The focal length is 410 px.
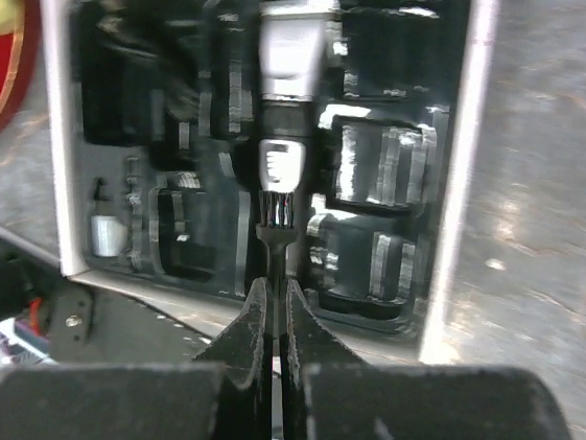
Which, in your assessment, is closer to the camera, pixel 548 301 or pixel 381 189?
pixel 381 189

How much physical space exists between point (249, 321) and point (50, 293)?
0.380 meters

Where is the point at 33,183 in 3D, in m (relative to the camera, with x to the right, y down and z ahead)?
(-0.254, -0.036, 0.393)

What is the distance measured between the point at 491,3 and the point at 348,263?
147 millimetres

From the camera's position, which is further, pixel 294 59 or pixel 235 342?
pixel 294 59

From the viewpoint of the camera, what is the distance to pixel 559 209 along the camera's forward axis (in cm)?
24.1

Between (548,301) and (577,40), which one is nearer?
(577,40)

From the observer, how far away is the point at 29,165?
0.390 m

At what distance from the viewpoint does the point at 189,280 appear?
0.930ft

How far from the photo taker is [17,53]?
33.7cm

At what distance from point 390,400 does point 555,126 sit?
257 mm

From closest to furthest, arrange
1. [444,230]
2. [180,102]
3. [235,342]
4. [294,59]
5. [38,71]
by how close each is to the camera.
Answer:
[235,342] < [444,230] < [294,59] < [180,102] < [38,71]

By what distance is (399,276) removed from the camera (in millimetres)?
230

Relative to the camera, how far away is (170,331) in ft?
1.191

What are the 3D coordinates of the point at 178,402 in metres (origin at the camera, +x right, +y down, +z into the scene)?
(-0.009, 0.014, 0.032)

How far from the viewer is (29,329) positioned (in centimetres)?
43.5

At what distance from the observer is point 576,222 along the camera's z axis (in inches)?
9.43

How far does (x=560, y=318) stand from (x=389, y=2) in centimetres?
21.1

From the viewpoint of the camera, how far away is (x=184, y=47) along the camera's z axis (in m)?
0.264

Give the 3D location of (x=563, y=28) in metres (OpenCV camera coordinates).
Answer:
(0.147, -0.104, 0.226)

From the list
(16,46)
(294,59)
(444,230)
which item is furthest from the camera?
(16,46)

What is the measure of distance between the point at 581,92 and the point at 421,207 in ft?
0.365

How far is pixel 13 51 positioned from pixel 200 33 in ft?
0.632
